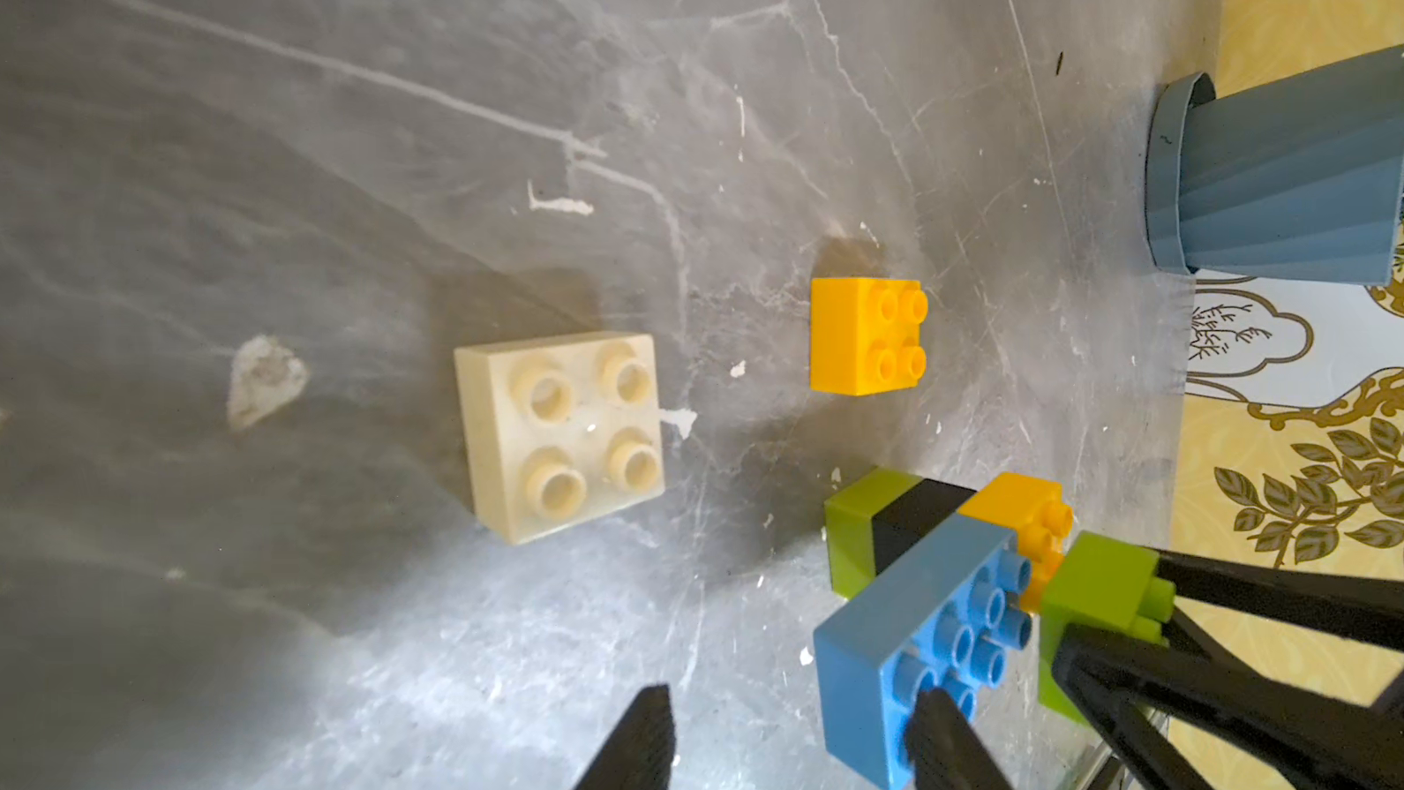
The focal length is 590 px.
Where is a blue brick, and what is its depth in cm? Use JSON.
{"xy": [934, 625], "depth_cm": 13.3}
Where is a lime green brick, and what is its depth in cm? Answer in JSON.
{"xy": [852, 507], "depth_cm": 18.5}
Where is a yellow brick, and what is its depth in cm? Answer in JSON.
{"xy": [864, 312], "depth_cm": 16.7}
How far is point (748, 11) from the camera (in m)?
0.15
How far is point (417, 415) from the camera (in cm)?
10.7
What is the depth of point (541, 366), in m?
0.10
